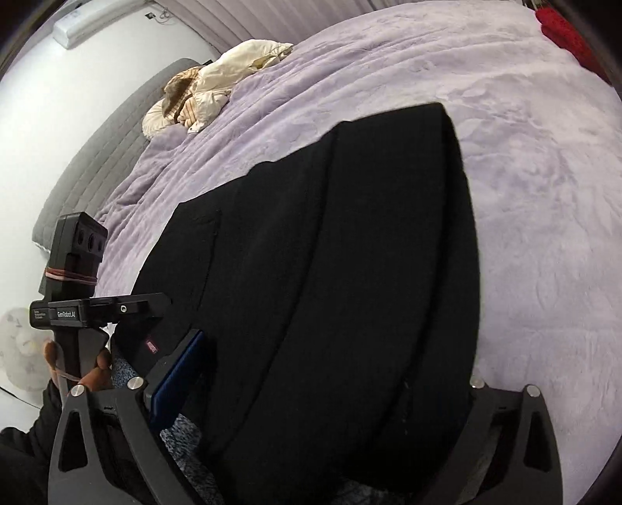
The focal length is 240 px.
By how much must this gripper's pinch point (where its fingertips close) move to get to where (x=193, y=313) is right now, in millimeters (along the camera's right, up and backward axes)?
(-69, 6, -4)

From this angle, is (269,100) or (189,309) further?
(269,100)

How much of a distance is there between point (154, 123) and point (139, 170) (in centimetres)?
39.9

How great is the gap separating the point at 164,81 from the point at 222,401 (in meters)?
1.699

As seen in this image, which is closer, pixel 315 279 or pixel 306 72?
pixel 315 279

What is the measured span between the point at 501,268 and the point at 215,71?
3.310 ft

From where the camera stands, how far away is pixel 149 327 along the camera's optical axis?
0.488 ft

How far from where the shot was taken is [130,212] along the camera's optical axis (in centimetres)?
66.4

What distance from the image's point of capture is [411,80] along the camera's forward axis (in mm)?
180

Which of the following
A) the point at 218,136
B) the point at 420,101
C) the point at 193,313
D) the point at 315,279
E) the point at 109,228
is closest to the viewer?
the point at 315,279

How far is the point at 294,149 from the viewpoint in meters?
0.237

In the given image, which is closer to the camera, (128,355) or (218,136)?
(128,355)

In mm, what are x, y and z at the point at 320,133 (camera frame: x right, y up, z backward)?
(15, 136, -223)

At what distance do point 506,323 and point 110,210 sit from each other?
1051mm

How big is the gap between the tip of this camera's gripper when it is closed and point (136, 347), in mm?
140

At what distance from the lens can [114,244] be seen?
1.968 ft

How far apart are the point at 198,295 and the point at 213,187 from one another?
0.794ft

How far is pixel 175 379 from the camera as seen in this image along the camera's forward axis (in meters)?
0.075

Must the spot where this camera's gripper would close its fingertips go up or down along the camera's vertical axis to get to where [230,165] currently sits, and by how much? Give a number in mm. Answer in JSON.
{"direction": "up", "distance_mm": 184}

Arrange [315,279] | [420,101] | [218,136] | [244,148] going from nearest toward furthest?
[315,279] < [420,101] < [244,148] < [218,136]

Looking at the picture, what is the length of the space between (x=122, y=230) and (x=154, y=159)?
36.5 centimetres

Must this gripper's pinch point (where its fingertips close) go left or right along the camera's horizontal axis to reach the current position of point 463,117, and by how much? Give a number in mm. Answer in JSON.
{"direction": "right", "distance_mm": 121}

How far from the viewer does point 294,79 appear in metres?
0.362

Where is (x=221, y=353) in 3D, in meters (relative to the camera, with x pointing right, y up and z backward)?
(-0.037, -0.040, -0.096)

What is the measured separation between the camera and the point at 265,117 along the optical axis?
342 millimetres

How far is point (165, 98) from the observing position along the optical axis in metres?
0.790

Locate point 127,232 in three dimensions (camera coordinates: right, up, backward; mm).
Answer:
(-531, 94, -564)
